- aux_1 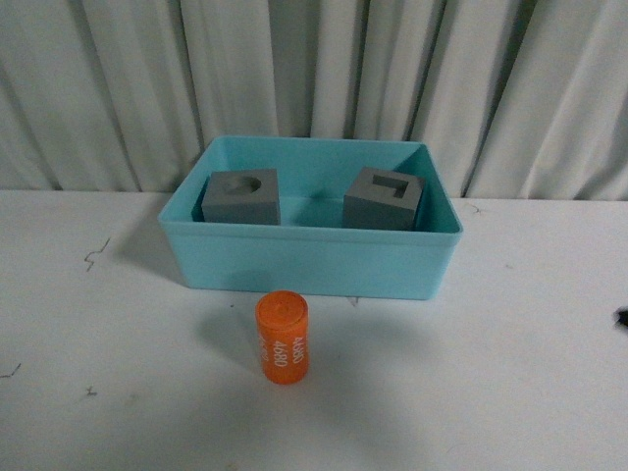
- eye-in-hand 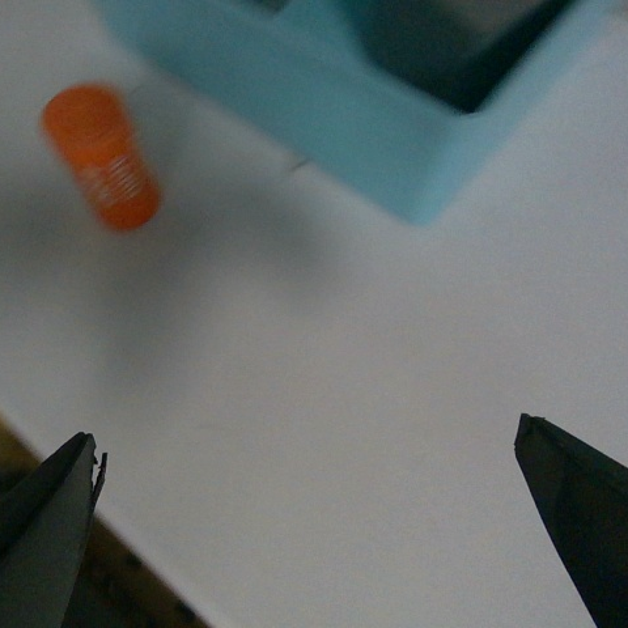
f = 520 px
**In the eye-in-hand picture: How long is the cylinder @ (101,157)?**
~0.093 metres

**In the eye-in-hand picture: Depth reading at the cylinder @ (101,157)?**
~0.283 metres

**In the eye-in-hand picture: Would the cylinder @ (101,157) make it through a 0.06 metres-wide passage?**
yes

